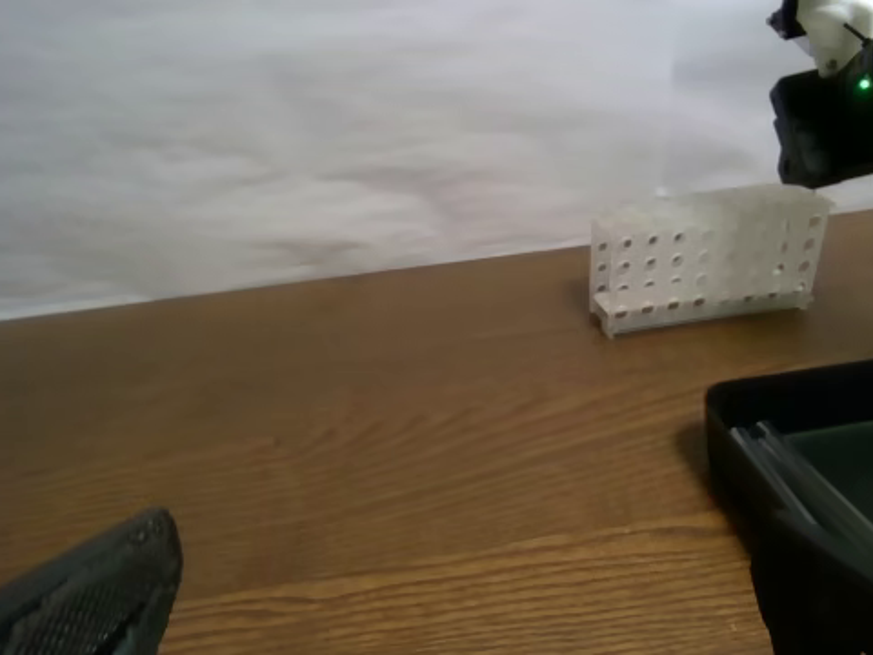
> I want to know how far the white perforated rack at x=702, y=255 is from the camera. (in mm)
462 millimetres.
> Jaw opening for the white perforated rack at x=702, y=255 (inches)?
Roughly 4.1 inches.
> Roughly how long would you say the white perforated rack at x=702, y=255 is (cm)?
18.7 centimetres end to end.
